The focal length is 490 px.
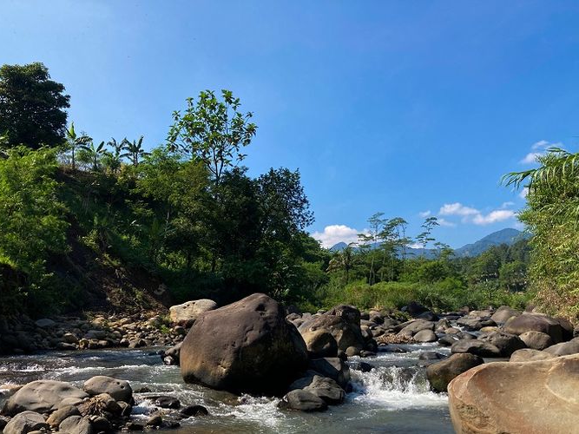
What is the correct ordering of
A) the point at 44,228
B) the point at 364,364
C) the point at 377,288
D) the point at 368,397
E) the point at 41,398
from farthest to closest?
the point at 377,288 > the point at 44,228 > the point at 364,364 > the point at 368,397 > the point at 41,398

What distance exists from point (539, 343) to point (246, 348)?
11.2 metres

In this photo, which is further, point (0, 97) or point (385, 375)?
point (0, 97)

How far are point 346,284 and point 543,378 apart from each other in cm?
3687

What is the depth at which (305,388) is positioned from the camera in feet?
34.1

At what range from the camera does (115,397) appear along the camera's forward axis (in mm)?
9168

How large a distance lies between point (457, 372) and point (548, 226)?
11891 millimetres

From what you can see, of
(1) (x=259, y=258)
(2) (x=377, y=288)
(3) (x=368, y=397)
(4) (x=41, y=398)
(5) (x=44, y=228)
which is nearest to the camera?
(4) (x=41, y=398)

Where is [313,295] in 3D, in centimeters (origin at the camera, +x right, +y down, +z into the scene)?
(162, 526, 3257)

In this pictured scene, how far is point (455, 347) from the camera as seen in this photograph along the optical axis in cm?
1512

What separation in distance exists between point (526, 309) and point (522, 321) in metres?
15.1

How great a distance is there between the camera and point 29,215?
19936mm

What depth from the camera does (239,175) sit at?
93.3 ft

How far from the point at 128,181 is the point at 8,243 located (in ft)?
70.3

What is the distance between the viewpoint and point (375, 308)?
1286 inches

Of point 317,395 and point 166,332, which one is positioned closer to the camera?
point 317,395

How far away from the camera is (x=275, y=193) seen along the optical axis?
28.8 m

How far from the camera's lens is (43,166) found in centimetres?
2191

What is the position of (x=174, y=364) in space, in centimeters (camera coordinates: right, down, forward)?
(-340, 432, 1423)

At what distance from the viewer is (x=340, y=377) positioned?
37.7ft

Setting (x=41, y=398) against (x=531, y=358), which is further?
(x=531, y=358)

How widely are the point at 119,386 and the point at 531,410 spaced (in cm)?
717

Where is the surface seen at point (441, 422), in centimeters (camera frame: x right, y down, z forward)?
(282, 382, 912)
